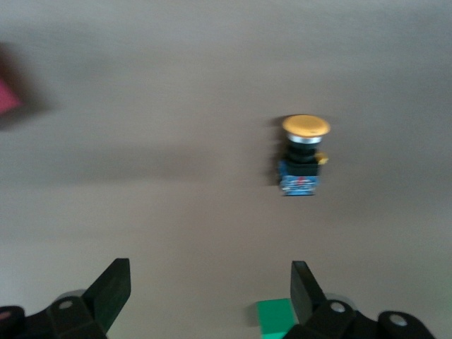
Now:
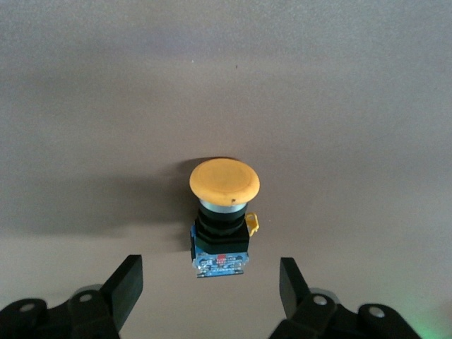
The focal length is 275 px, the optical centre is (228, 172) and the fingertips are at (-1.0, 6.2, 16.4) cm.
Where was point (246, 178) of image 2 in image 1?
[319, 122]
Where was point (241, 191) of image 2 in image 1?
[318, 128]
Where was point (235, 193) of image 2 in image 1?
[314, 129]
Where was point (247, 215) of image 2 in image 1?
[318, 153]
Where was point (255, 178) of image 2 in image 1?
[325, 122]
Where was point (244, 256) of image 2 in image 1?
[316, 179]
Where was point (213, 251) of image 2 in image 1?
[296, 173]
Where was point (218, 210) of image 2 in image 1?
[301, 141]
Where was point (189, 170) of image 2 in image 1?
[280, 120]
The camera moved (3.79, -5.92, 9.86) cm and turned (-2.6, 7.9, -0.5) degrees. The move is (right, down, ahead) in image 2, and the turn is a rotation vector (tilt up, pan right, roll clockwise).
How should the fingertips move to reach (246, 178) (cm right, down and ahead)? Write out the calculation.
In image 1: (319, 122)
Lens distortion: small
Without the rotation = (319, 122) rotated by (2.6, -7.9, 0.5) degrees = (280, 112)
Shift in y = 112 − 178 = -66 px
Pixels from centre = 112 − 172 = -60 px
Depth = (focal length × move down − pixels from centre × move ahead) ÷ shift = (275 × (-5.92) − (-60) × 9.86) ÷ (-66) = (-1628 − (-591.6)) ÷ (-66) = -1036.4 ÷ (-66) = 15.7 cm
Right of the camera = (x − centre x) × depth ÷ focal length = (246 − 228) × 15.7 ÷ 275 = 1.0 cm
Down from the camera = (y − centre y) × depth ÷ focal length = (178 − 172) × 15.7 ÷ 275 = 0.3 cm
From the fingertips = (right, down, depth) − fingertips = (1.0, 0.3, 15.7) − (-1.0, 6.2, 16.4) = (2.0, -5.9, -0.7) cm
Between the fingers? no
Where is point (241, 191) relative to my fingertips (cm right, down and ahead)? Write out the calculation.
In image 1: (318, 128)
Lens distortion: small
Without the rotation = (318, 128) rotated by (2.6, -7.9, 0.5) degrees = (279, 117)
Shift in y = 117 − 191 = -74 px
Pixels from centre = 117 − 172 = -55 px
Depth = (focal length × move down − pixels from centre × move ahead) ÷ shift = (275 × (-5.92) − (-55) × 9.86) ÷ (-74) = (-1628 − (-542.3)) ÷ (-74) = -1085.7 ÷ (-74) = 14.7 cm
Right of the camera = (x − centre x) × depth ÷ focal length = (241 − 228) × 14.7 ÷ 275 = 0.7 cm
Down from the camera = (y − centre y) × depth ÷ focal length = (191 − 172) × 14.7 ÷ 275 = 1.0 cm
From the fingertips = (right, down, depth) − fingertips = (0.7, 1.0, 14.7) − (-1.0, 6.2, 16.4) = (1.7, -5.2, -1.7) cm
Between the fingers? no
